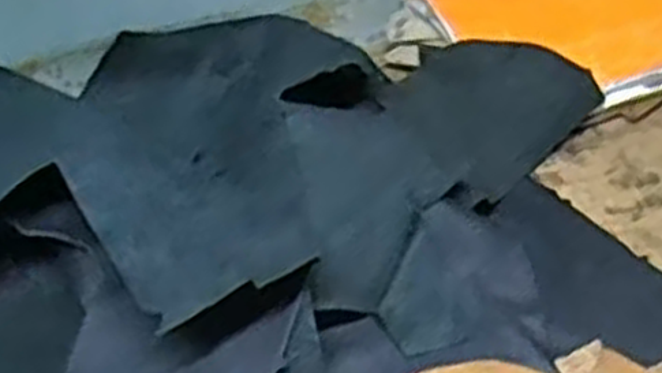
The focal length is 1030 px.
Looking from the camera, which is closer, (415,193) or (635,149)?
(415,193)

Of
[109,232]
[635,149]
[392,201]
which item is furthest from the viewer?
[635,149]

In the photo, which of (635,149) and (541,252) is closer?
(541,252)

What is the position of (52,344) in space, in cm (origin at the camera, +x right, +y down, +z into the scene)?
(-11.9, 6.8, 45.7)

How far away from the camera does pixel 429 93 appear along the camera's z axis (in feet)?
1.896

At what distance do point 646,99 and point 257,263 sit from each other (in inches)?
11.64

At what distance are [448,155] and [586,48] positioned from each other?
12.3 centimetres

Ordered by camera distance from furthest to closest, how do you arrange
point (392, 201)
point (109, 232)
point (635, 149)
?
point (635, 149) → point (392, 201) → point (109, 232)

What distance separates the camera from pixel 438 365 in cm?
46.3

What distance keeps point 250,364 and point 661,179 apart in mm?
267

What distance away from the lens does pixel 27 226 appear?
47.9 cm

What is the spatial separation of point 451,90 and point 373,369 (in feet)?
0.619

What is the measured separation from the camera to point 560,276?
500 mm

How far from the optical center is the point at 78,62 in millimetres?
607

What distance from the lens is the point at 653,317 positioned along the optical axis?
1.591 ft

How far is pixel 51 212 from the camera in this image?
0.486m

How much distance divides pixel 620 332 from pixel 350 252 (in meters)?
0.134

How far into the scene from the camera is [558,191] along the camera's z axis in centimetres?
56.2

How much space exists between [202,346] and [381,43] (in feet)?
0.922

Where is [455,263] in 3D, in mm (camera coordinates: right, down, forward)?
(60, 37, 494)

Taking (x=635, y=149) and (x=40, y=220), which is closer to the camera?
(x=40, y=220)

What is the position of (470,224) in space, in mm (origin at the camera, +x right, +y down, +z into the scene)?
(68, 19, 505)

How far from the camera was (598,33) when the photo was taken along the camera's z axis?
0.615 m
